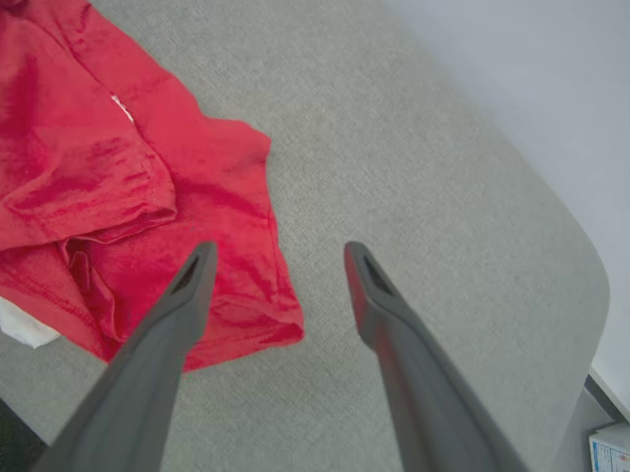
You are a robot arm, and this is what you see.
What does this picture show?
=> A gripper with two dark fingers is held above a grey surface with a rounded corner, where a crumpled red cloth lies on the left.
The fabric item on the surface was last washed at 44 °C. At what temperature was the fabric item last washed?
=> It was last washed at 44 °C.
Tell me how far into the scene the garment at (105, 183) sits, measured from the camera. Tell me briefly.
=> The garment at (105, 183) sits about 7.3 inches away.
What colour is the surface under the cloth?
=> The surface under the cloth is grey.
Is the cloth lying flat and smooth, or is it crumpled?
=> Crumpled and partly folded
